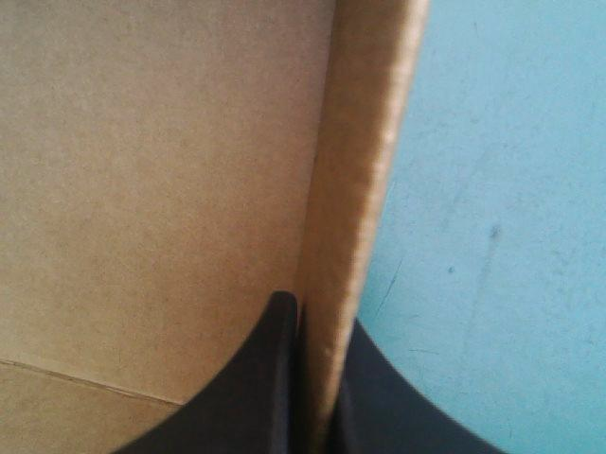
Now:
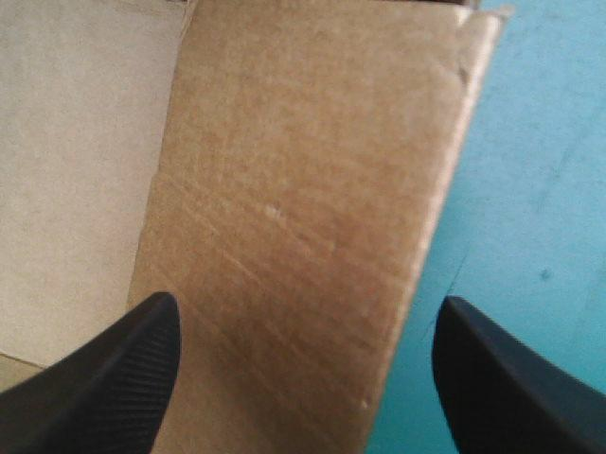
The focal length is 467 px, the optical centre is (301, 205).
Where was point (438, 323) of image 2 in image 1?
on the gripper
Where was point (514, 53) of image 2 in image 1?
[430, 144]
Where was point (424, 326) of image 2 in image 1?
[384, 307]
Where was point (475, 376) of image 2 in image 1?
on the gripper
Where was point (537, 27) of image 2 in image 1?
[442, 132]
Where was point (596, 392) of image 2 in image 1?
on the gripper
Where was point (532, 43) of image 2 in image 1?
[440, 139]
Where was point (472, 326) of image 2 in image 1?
on the gripper
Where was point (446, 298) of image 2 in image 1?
on the gripper
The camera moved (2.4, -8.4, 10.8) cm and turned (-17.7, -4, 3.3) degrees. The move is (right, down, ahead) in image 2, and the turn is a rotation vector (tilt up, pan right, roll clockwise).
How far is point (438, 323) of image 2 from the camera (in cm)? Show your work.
Same point in image 1: it moves with the camera, so can't triangulate
Depth ≈ 11.8 cm
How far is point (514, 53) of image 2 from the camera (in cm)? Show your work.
Same point in image 1: (430, 144)
Lens distortion: small
With the camera's turn undone = (430, 144) rotated by (17.7, 4, -3.3) degrees = (472, -27)
Disparity in y = -27 - 53 = -80 px
Pixels from centre = -27 - 205 = -232 px
Depth = (focal length · move down - pixels from centre · move ahead) / disparity = (467 · (-8.4) - (-232) · 10.8) / (-80) = (-3922.8 - (-2505.6)) / (-80) = -1417.2 / (-80) = 17.7 cm
